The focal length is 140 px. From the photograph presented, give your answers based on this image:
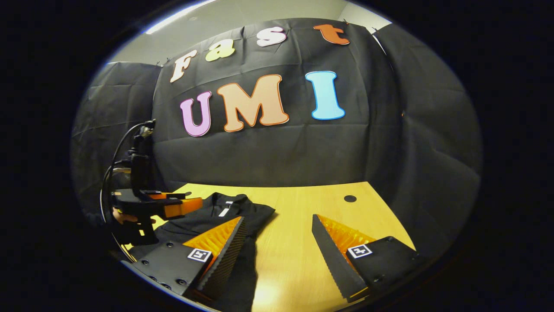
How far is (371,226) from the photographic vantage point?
1.129 ft

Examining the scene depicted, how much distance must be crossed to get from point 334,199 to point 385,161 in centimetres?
42.1

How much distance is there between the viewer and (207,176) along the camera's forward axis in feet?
2.908

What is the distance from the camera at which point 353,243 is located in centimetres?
8.2

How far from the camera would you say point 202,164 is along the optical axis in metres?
0.865

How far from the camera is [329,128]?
63.8 cm

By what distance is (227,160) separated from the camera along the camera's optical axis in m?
0.816

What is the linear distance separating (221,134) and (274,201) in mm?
522

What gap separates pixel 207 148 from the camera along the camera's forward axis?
2.690 feet

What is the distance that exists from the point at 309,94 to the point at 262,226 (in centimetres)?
69.5

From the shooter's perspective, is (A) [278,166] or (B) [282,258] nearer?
(B) [282,258]

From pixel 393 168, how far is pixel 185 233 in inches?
42.47

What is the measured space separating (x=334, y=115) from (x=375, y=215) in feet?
1.761

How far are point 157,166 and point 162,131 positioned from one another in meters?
0.384

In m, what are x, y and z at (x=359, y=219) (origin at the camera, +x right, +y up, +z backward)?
(0.289, -0.191, -0.393)

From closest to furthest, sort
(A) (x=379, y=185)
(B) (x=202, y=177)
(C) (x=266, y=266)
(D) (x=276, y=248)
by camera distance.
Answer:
(C) (x=266, y=266) < (D) (x=276, y=248) < (A) (x=379, y=185) < (B) (x=202, y=177)

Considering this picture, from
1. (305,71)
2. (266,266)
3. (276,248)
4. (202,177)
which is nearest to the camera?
(266,266)

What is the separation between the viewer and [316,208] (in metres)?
0.511

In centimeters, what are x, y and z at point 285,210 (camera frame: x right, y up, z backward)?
(4.1, -17.8, -53.2)

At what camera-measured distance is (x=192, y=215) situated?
52.0 centimetres

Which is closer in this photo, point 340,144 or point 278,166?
point 340,144

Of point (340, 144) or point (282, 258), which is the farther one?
point (340, 144)

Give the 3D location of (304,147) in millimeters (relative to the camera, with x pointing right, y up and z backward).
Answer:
(151, 127, -698)
